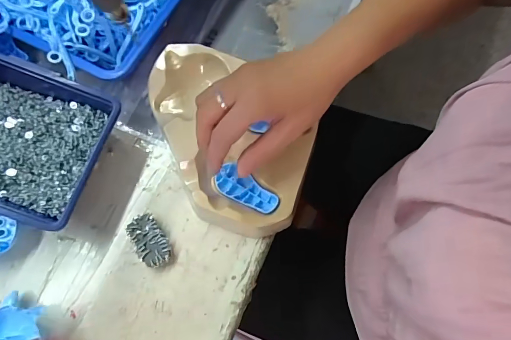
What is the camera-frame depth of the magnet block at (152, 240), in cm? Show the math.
Edges: (138, 215), (164, 267)
Real size parallel to the image plane ≈ 5.9 cm
Apparent size = √((164 - 138)² + (267 - 215)²) = 58 px
Focal length ≈ 360 px
Distance from the camera = focal length × real size / apparent size = 360 × 5.9 / 58 = 36.6 cm
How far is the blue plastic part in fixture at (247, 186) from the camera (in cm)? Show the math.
Edges: (218, 171), (272, 213)
Real size parallel to the image plane ≈ 6.9 cm
Apparent size = √((272 - 218)² + (213 - 171)²) = 68 px
Distance from the camera = focal length × real size / apparent size = 360 × 6.9 / 68 = 36.5 cm
